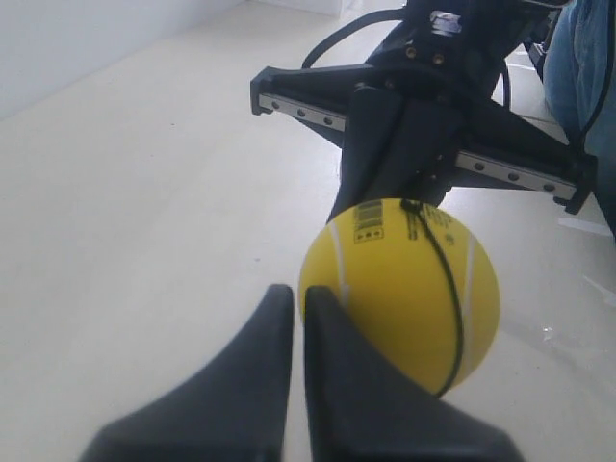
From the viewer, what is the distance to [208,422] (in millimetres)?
58

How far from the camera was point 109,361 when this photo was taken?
1.051 ft

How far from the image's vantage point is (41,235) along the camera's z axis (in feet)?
1.352

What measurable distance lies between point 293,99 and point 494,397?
246mm

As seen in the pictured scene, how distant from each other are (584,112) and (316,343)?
63.4cm

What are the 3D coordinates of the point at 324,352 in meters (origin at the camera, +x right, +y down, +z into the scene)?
(0.003, 0.024, 0.081)

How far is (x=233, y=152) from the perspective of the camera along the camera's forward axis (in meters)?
0.559

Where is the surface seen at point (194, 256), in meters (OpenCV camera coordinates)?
(-0.096, 0.041, 0.410)

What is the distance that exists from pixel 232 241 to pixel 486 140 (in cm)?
27.0

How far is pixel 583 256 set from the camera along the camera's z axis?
46.4cm

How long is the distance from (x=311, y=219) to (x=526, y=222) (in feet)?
0.752

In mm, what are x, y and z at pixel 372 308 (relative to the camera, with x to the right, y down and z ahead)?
(18, 28, 133)

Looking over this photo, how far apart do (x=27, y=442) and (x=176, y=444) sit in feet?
0.937

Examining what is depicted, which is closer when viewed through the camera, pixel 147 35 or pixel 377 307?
pixel 377 307

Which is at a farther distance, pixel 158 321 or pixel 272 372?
pixel 158 321

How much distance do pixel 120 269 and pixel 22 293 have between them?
0.228 ft

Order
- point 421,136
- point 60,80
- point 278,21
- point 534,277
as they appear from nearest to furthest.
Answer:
point 421,136, point 534,277, point 60,80, point 278,21

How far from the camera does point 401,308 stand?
0.433 ft

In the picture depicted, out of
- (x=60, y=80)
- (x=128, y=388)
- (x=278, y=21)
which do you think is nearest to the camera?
(x=128, y=388)

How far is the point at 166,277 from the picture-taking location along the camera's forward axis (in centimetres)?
38.6

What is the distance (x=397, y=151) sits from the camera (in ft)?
0.649

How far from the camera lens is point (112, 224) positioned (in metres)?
0.433

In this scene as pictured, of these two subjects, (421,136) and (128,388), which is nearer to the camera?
(421,136)
